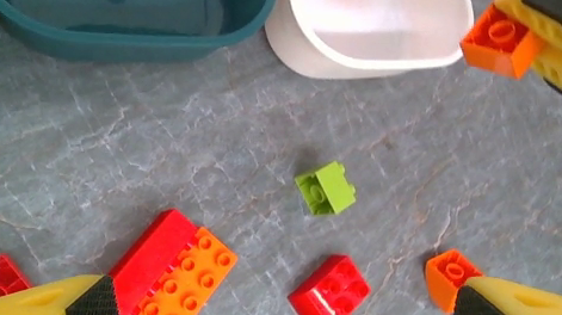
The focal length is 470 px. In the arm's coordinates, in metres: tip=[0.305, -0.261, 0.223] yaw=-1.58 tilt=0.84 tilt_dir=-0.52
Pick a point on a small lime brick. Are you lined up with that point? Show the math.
Small lime brick: at (326, 189)
Going straight down, the gripper lands at: (126, 269)
Offset right in the picture ~ 0.124 m
Offset up in the picture ~ 0.048 m
Picture right, in the arm's axes = (cos(yaw), sin(yaw)) = (cos(-1.58), sin(-1.58)) = (-0.009, -1.000)
Picture up, in the arm's axes = (-sin(yaw), cos(yaw)) = (1.000, -0.009)
Move = offset right * picture right + offset up * picture up = 0.124 * (-0.009, -1.000) + 0.048 * (1.000, -0.009) = (0.047, -0.124) m
New position = tip + move = (0.305, -0.261) + (0.047, -0.124) = (0.352, -0.385) m
Distance to move = sqrt(0.047**2 + (-0.124)**2) = 0.133 m
Lined up (within 0.02 m)? 0.133 >= 0.02, so no
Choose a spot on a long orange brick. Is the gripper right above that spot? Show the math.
Long orange brick: at (187, 286)
Going straight down, the gripper lands at: (126, 269)
Offset right in the picture ~ 0.039 m
Offset up in the picture ~ -0.012 m
Picture right, in the arm's axes = (cos(yaw), sin(yaw)) = (cos(-1.58), sin(-1.58)) = (-0.009, -1.000)
Picture up, in the arm's axes = (-sin(yaw), cos(yaw)) = (1.000, -0.009)
Move = offset right * picture right + offset up * picture up = 0.039 * (-0.009, -1.000) + (-0.012) * (1.000, -0.009) = (-0.012, -0.039) m
New position = tip + move = (0.305, -0.261) + (-0.012, -0.039) = (0.293, -0.300) m
Distance to move = sqrt((-0.012)**2 + (-0.039)**2) = 0.041 m
Lined up (within 0.02 m)? 0.041 >= 0.02, so no
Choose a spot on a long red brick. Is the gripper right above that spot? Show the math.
Long red brick: at (152, 249)
Going straight down, the gripper lands at: (126, 269)
Offset right in the picture ~ 0.012 m
Offset up in the picture ~ 0.010 m
Picture right, in the arm's axes = (cos(yaw), sin(yaw)) = (cos(-1.58), sin(-1.58)) = (-0.009, -1.000)
Picture up, in the arm's axes = (-sin(yaw), cos(yaw)) = (1.000, -0.009)
Move = offset right * picture right + offset up * picture up = 0.012 * (-0.009, -1.000) + 0.010 * (1.000, -0.009) = (0.010, -0.012) m
New position = tip + move = (0.305, -0.261) + (0.010, -0.012) = (0.315, -0.273) m
Distance to move = sqrt(0.010**2 + (-0.012)**2) = 0.016 m
Lined up (within 0.02 m)? 0.016 < 0.02, so yes
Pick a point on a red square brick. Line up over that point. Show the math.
Red square brick: at (329, 292)
Going straight down, the gripper lands at: (126, 269)
Offset right in the picture ~ 0.132 m
Offset up in the picture ~ -0.018 m
Picture right, in the arm's axes = (cos(yaw), sin(yaw)) = (cos(-1.58), sin(-1.58)) = (-0.009, -1.000)
Picture up, in the arm's axes = (-sin(yaw), cos(yaw)) = (1.000, -0.009)
Move = offset right * picture right + offset up * picture up = 0.132 * (-0.009, -1.000) + (-0.018) * (1.000, -0.009) = (-0.019, -0.132) m
New position = tip + move = (0.305, -0.261) + (-0.019, -0.132) = (0.286, -0.393) m
Distance to move = sqrt((-0.019)**2 + (-0.132)**2) = 0.133 m
Lined up before moving (within 0.02 m)? 0.133 >= 0.02, so no
